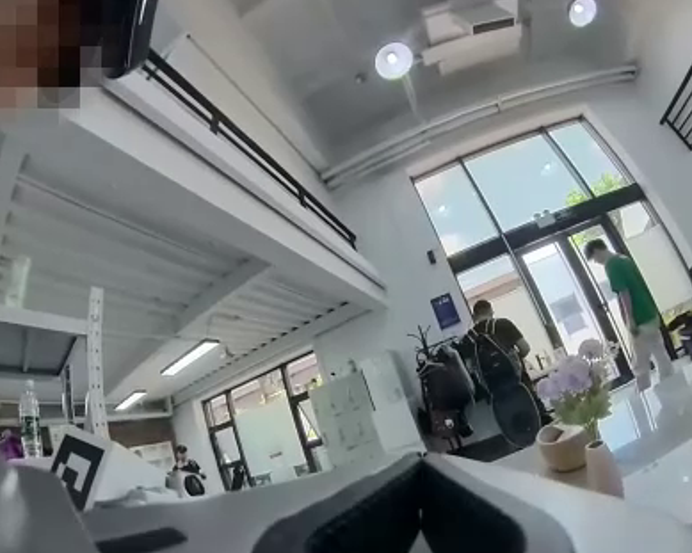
Question: Determine the distance from pixel (465, 228) to pixel (331, 303). In m, please. Just the number.
Answer: 2.55

Question: Give a pixel on a vase, and its distance along the optical axis in m.
Answer: (603, 466), 0.25 m

Question: Who is nearer to the camera, the flowers or pixel (536, 269)?
Answer: flowers

